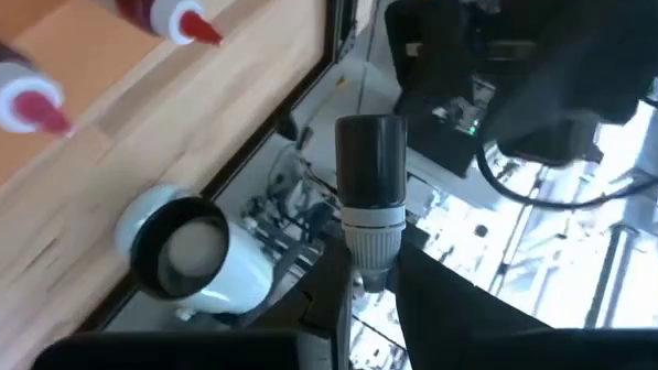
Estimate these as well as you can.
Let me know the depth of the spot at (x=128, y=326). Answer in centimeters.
51.2 centimeters, roughly.
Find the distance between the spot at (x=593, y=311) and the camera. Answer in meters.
Estimated at 2.893 meters.
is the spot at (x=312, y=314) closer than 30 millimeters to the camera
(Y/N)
N
